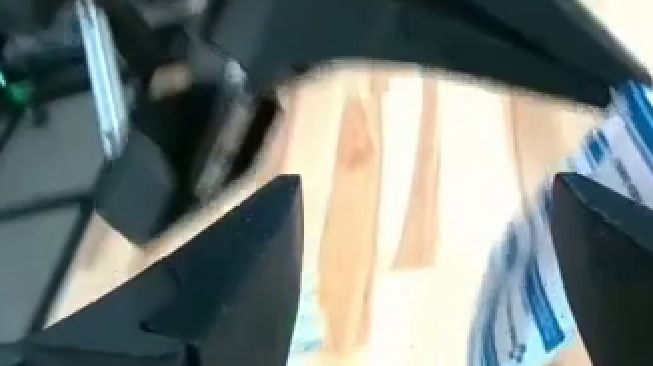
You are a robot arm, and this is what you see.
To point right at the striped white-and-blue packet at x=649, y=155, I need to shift 38 millimeters right and 5 millimeters up.
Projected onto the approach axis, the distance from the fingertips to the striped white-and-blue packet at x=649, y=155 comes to 9 millimeters.
